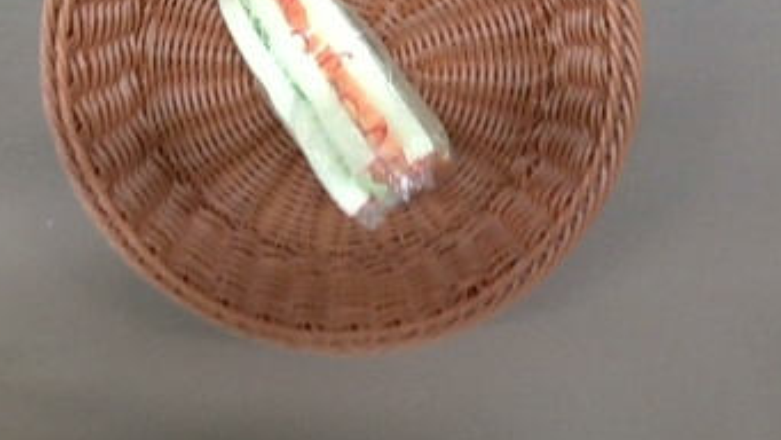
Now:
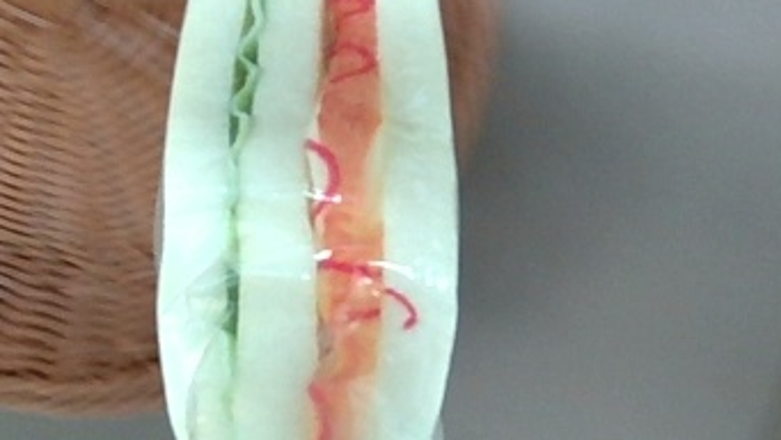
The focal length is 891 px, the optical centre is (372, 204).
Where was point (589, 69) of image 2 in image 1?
[693, 14]
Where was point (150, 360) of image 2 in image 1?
[482, 279]
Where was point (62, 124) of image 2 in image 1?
hidden
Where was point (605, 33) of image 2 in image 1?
out of view
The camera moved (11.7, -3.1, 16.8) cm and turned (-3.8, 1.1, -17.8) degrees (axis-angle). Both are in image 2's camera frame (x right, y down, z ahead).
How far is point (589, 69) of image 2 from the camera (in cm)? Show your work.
Match in image 1: (693, 14)
Lens distortion: small
Corrected for the turn = (693, 14) rotated by (3.8, -1.1, 17.8) degrees = (730, 60)
Disparity in x = 730 - 589 = 141 px
Pixels from centre = 730 - 372 = 358 px
Depth = (focal length * move right - pixels from centre * move ahead) / disparity = (891 * 11.7 - 358 * 16.8) / 141 = (10424.7 - 6014.4) / 141 = 4410.3 / 141 = 31.3 cm
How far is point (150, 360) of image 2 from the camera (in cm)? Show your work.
Match in image 1: (482, 279)
Lens distortion: small
Corrected for the turn = (482, 279) rotated by (3.8, -1.1, 17.8) degrees = (446, 248)
Disparity in x = 446 - 150 = 296 px
Pixels from centre = 446 - 372 = 74 px
Depth = (focal length * move right - pixels from centre * move ahead) / disparity = (891 * 11.7 - 74 * 16.8) / 296 = (10424.7 - 1243.2) / 296 = 9181.5 / 296 = 31.0 cm
